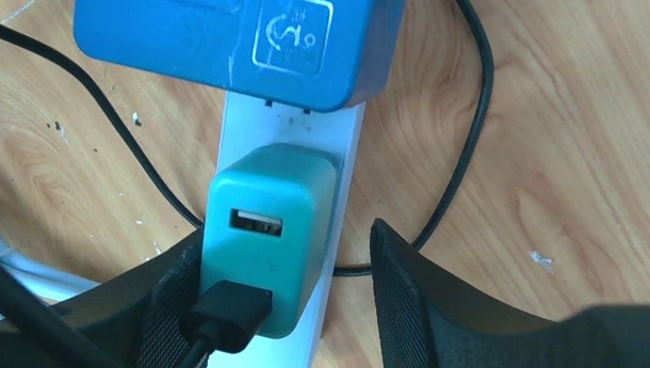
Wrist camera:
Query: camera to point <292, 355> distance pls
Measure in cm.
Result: Along the camera's viewing axis, point <292, 355> is 16.5 cm out.
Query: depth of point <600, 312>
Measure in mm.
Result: The range from the camera to point <600, 312> is 35 mm.
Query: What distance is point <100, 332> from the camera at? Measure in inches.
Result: Relative to the camera, point <100, 332> sits at a depth of 2.5 in.
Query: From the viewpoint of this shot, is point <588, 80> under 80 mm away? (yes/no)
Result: no
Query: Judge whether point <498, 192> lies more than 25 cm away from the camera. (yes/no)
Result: no
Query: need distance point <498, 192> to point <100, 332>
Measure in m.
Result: Measured point to point, point <498, 192> and point <100, 332> are 0.138 m apart.
